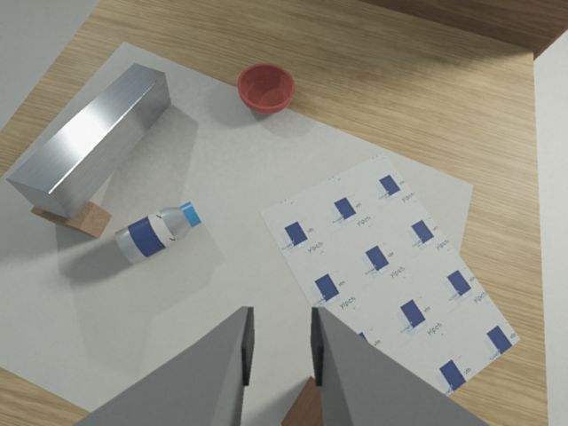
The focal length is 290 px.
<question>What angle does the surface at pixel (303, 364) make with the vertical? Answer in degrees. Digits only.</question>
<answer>90</answer>
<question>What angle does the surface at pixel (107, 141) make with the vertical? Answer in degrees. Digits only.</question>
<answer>0</answer>
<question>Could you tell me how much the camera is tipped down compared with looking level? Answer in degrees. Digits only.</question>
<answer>69</answer>
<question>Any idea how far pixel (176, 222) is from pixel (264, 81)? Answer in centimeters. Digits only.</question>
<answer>26.7</answer>
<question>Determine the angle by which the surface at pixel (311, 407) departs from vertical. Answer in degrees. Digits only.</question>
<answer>0</answer>
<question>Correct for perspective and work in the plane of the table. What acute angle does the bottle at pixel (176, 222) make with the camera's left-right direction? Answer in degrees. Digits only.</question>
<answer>32</answer>
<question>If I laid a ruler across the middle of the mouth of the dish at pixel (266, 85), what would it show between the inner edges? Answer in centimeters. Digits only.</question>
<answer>7.7</answer>
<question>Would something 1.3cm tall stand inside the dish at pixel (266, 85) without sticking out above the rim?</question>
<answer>Yes.</answer>
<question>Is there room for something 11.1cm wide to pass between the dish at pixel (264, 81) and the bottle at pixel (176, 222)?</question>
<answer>Yes.</answer>
